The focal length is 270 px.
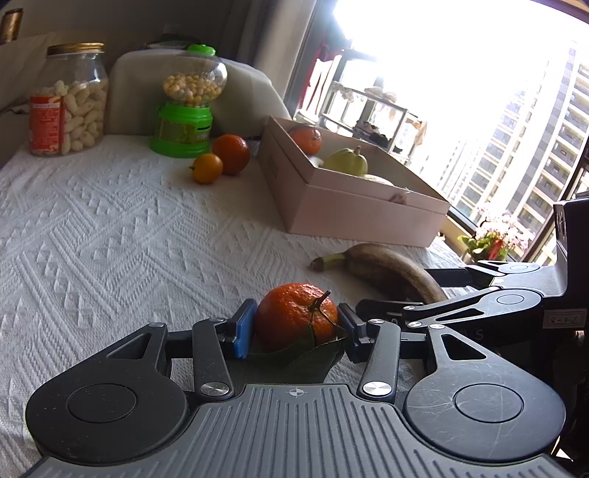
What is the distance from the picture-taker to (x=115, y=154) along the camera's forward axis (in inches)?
10.69

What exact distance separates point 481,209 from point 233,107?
5.403 feet

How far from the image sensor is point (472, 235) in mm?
1593

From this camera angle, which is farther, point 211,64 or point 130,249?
point 211,64

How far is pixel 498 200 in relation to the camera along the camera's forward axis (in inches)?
65.59

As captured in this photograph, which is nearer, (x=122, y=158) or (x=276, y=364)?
(x=276, y=364)

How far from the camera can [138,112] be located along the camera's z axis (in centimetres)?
31.3

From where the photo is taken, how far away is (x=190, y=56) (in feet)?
0.87

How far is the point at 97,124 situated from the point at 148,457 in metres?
0.38

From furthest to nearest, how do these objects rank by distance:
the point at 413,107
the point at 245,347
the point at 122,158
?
the point at 413,107, the point at 122,158, the point at 245,347

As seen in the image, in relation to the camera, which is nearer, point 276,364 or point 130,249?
point 276,364

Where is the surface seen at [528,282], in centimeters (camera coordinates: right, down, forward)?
(16.8, 2.9, 14.3)

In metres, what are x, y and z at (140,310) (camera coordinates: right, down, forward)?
(-0.088, 0.039, 0.137)

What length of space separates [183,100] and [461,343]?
0.35 meters

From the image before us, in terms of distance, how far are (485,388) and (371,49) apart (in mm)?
3181

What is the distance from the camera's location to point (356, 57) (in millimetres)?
2485

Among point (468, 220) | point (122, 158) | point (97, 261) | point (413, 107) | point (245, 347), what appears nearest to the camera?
point (245, 347)

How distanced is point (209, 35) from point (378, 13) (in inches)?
99.92

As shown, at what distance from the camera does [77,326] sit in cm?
11.0

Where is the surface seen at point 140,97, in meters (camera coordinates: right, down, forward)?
(-0.214, -0.201, 0.299)

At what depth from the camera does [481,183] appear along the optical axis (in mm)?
1769

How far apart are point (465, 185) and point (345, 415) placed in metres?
2.32

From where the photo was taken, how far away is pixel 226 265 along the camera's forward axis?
0.19 meters
